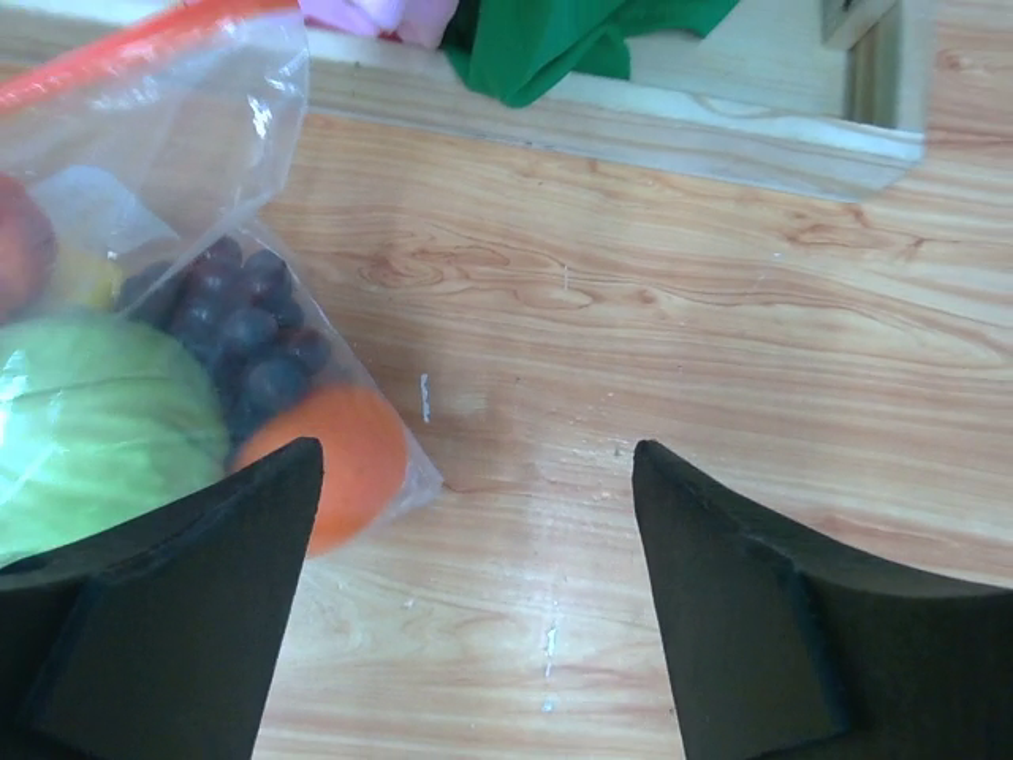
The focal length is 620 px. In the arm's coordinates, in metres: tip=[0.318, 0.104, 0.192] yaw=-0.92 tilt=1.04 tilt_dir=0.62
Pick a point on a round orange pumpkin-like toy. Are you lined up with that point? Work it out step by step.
Round orange pumpkin-like toy: at (356, 428)
Where the gripper would land if lowered straight down: (466, 469)
Offset right in the picture ≈ -0.045 m
Offset up in the picture ≈ 0.014 m
Picture right, in the arm's axes = (cos(yaw), sin(yaw)) = (cos(-0.92), sin(-0.92)) = (0.606, -0.796)
Picture up, in the arm's axes = (-sin(yaw), cos(yaw)) = (0.796, 0.606)
Move = offset right × picture right + offset up × picture up = -0.045 × (0.606, -0.796) + 0.014 × (0.796, 0.606) = (-0.016, 0.044) m
Target = tip + move = (0.318, 0.104) + (-0.016, 0.044) = (0.302, 0.148) m
Length of the move = √((-0.016)² + 0.044²) = 0.047 m
Lined up (within 0.02 m)? 0.047 ≥ 0.02, so no
